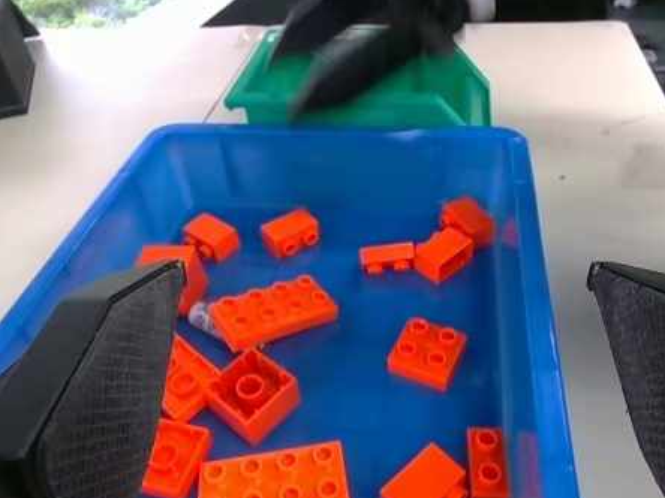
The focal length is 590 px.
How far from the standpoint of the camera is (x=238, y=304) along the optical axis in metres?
0.31

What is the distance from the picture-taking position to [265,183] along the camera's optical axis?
0.38 meters

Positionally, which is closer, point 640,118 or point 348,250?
point 348,250

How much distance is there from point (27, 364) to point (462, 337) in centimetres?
24.0

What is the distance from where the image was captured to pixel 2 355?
238 millimetres

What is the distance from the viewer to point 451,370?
27.1 centimetres

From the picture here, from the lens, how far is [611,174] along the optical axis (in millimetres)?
405

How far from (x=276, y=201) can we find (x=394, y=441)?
190mm

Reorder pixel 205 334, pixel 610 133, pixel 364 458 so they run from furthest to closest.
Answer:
pixel 610 133 → pixel 205 334 → pixel 364 458

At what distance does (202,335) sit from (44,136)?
0.35m

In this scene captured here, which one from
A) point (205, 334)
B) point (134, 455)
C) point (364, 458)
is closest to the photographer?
point (134, 455)

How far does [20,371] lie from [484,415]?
0.743 ft

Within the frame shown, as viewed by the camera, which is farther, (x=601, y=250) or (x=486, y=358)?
(x=601, y=250)

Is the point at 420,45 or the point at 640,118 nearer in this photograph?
the point at 420,45

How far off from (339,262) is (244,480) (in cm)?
14.4

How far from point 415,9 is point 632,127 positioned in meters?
0.27

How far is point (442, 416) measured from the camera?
0.26 m

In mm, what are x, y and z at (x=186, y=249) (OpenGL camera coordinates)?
(-82, 0, -334)

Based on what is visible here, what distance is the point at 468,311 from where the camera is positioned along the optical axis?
0.30m

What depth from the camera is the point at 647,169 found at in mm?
410

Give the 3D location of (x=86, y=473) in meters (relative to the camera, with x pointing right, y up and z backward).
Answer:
(-0.027, -0.025, -0.065)

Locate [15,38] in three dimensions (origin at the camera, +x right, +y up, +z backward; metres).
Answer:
(-0.344, 0.230, -0.629)

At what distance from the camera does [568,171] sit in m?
0.41
